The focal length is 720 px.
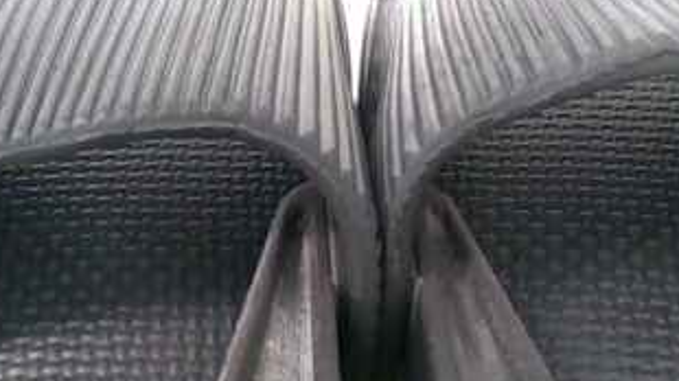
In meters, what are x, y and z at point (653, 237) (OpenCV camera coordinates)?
(0.055, 0.008, 0.127)

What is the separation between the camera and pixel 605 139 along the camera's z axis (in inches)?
5.25

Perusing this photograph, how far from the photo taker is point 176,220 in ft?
0.414

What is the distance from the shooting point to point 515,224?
0.411ft

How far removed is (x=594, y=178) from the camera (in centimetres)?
13.0

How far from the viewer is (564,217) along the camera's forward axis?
12.5 cm

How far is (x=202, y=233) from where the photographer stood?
0.125 m

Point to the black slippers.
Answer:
(165, 88)

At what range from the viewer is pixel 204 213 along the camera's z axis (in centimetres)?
12.6

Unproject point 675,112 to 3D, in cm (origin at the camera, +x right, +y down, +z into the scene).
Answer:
(6.1, -1.4, 13.4)

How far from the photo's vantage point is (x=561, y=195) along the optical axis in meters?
0.127
